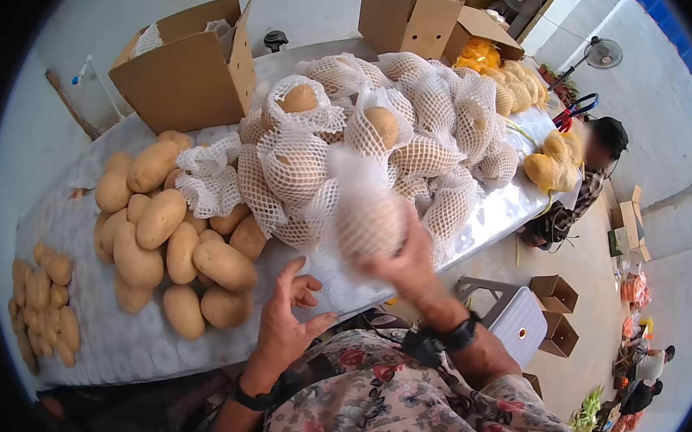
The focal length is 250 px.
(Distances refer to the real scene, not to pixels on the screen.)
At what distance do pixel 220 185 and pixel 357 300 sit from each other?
11.86 inches

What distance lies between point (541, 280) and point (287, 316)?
58.24 inches

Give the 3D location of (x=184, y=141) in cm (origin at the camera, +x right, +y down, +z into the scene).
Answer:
(-34.3, -15.9, 42.3)

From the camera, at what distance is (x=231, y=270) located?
0.304m

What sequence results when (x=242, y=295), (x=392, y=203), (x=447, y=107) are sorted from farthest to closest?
(x=447, y=107) > (x=242, y=295) > (x=392, y=203)

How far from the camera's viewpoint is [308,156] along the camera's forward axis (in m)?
0.339

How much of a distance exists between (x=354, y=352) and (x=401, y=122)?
1.187 ft

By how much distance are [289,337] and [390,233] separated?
0.163 meters

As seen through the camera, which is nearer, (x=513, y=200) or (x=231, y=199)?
(x=231, y=199)

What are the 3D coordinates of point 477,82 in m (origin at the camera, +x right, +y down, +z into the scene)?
(0.235, -0.249, 0.356)

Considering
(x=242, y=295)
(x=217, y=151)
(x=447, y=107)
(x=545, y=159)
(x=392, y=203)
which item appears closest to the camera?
(x=392, y=203)

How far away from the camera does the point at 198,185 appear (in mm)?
323

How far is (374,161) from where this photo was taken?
0.329 meters

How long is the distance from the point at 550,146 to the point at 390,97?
52.7cm

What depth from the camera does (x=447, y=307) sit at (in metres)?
0.244

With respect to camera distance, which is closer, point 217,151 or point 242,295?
point 217,151

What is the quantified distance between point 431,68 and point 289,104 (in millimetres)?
325

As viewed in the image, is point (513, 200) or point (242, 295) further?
point (513, 200)

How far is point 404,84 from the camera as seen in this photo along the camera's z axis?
1.377 feet

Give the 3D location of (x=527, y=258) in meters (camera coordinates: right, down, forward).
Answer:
(1.146, 0.263, 1.231)

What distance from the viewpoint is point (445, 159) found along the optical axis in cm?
38.0

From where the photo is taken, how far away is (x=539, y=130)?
1.988 feet

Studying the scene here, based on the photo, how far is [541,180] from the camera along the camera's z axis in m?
0.481
